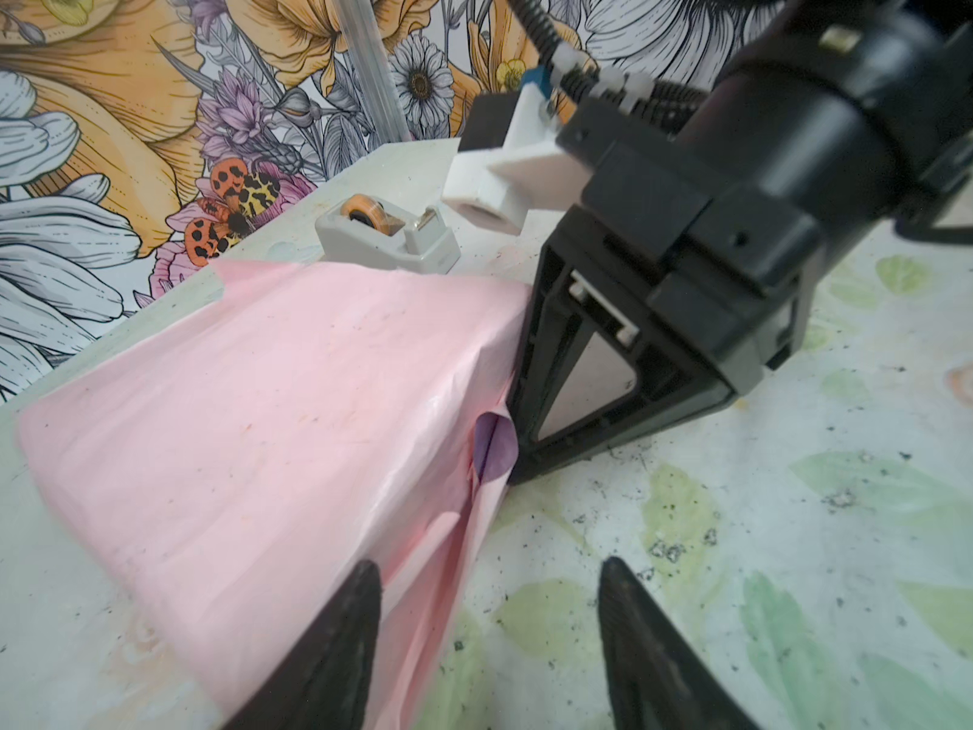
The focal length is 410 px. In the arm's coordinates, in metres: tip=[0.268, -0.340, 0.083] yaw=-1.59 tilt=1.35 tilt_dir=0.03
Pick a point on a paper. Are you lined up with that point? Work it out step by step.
Paper: at (259, 452)
Where the gripper would land if lowered vertically: (534, 681)
Error right in the picture ≈ -0.074 m
Error up in the picture ≈ 0.044 m
Picture right, in the arm's axes = (cos(yaw), sin(yaw)) = (cos(-1.59), sin(-1.59)) = (-0.019, -1.000)
Picture up, in the arm's axes = (-sin(yaw), cos(yaw)) = (1.000, -0.019)
Move = error right × picture right + error up × picture up = -0.074 × (-0.019, -1.000) + 0.044 × (1.000, -0.019) = (0.045, 0.073) m
Target = tip + move = (0.268, -0.340) + (0.045, 0.073) = (0.313, -0.267) m
Length of the move = √(0.045² + 0.073²) = 0.086 m
Lined up (within 0.02 m)? 0.086 ≥ 0.02, so no
